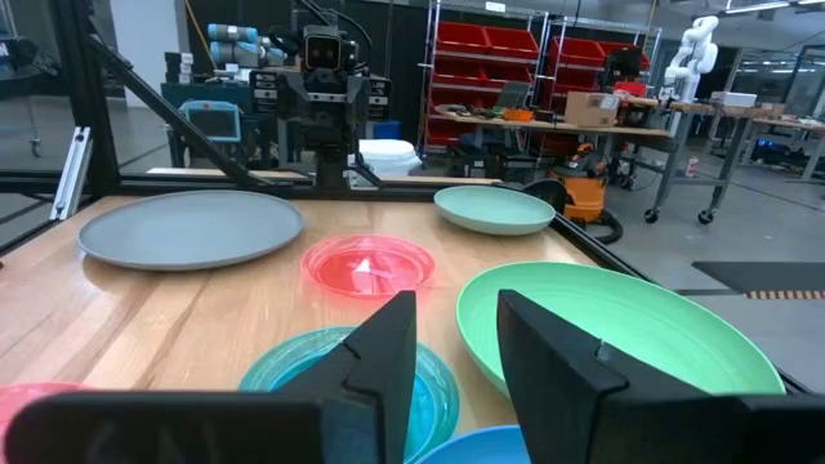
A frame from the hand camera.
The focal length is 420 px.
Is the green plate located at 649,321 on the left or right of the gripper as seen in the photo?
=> Right.
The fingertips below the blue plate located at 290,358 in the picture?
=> No.
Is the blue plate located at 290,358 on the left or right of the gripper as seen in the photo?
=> Left.
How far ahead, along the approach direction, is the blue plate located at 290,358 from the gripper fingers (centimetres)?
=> ~18.5 centimetres.
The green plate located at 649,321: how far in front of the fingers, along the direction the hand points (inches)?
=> ~10.2 inches.
